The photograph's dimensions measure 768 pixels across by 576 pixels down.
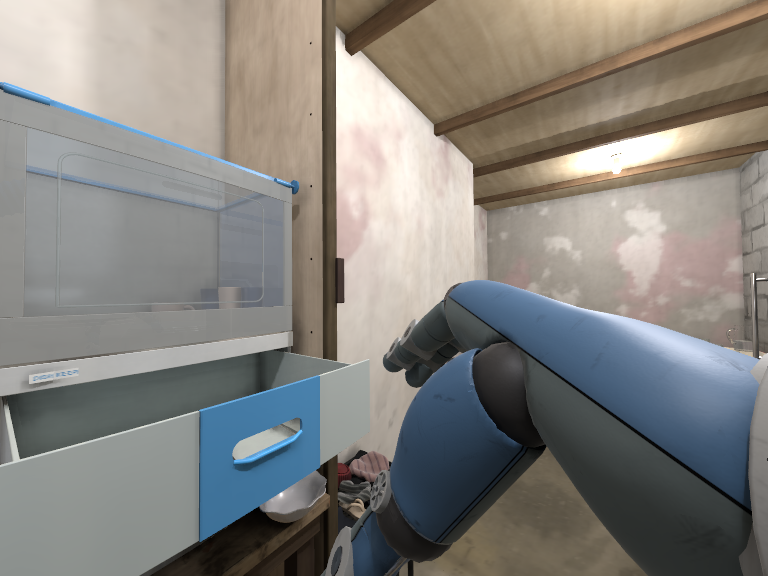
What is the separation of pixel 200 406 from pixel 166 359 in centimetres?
22.0

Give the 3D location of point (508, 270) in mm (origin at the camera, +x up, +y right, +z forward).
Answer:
(244, 1737, 4096)

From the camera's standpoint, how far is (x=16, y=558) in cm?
23.1

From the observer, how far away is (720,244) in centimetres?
291.6

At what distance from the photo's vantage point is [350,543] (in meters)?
0.148

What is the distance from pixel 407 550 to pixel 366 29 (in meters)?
1.704

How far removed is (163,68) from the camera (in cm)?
90.5

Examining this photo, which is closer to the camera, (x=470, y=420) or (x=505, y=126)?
(x=470, y=420)

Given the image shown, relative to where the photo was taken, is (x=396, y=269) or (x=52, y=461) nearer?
(x=52, y=461)

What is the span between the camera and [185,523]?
317 mm

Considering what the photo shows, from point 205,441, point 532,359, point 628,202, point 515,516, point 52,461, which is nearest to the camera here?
point 532,359

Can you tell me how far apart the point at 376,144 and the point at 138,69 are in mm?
970

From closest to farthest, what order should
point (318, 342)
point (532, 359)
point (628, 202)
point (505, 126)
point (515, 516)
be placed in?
point (532, 359) < point (318, 342) < point (515, 516) < point (505, 126) < point (628, 202)

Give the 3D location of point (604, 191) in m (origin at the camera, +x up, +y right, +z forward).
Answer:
(1.140, 2.606, 3.469)

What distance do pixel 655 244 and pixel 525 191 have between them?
4.872ft

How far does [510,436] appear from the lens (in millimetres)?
102

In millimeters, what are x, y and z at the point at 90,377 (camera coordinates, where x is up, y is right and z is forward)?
(-134, -439, 439)

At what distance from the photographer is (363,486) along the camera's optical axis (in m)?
1.093

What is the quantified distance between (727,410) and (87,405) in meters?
0.782

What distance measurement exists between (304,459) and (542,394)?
0.451 metres

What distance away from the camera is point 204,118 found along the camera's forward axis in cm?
99.7

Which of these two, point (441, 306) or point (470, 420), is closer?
point (470, 420)

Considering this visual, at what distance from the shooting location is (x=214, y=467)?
339mm
